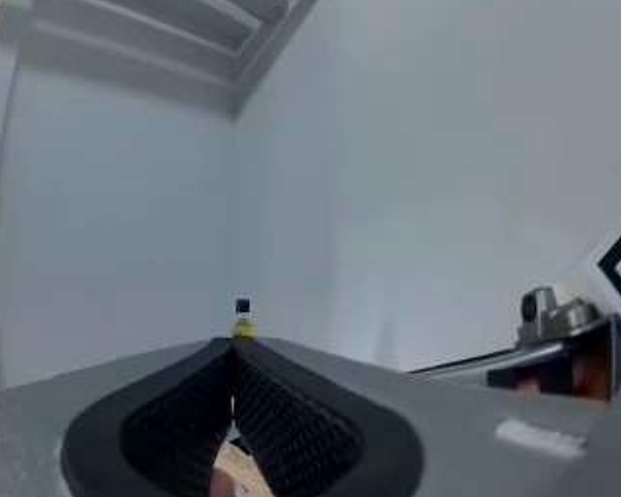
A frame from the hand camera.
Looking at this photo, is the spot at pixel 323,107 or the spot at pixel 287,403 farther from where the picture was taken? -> the spot at pixel 323,107
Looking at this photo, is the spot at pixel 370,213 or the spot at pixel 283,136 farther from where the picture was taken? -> the spot at pixel 283,136
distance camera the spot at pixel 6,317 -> 61.9 cm
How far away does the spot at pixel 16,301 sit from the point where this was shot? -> 64.1 cm
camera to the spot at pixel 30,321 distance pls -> 67.9 cm
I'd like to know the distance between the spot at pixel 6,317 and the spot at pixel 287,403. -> 106.3 cm
